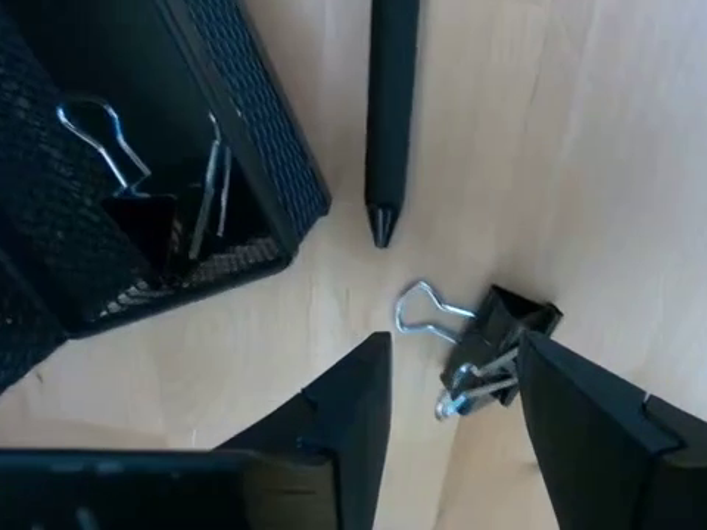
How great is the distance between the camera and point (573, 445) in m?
0.068

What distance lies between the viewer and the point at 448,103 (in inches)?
4.18

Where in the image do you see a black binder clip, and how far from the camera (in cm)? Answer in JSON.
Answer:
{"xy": [491, 354], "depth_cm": 12.2}

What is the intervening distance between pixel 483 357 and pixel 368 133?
64 millimetres

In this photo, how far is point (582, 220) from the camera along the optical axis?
0.370ft

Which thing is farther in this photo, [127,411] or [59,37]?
[127,411]

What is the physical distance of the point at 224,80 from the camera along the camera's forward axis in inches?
3.69

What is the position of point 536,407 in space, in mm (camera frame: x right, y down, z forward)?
(33, 25, 81)

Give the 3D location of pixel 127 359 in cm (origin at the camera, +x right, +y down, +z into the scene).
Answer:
(-6.7, 2.8, 14.8)

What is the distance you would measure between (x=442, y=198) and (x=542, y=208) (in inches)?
0.97

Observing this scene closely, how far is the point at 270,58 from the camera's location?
0.107 m

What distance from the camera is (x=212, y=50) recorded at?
9.2 cm

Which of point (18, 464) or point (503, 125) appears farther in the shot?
point (503, 125)

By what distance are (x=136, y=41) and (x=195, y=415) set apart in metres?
0.107

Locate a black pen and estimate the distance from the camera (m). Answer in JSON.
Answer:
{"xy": [392, 109], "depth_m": 0.105}

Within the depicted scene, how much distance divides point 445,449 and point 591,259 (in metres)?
0.076

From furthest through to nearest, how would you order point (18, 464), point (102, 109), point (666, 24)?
point (102, 109), point (666, 24), point (18, 464)

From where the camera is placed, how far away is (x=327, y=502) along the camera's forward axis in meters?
0.056

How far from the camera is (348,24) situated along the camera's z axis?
102mm
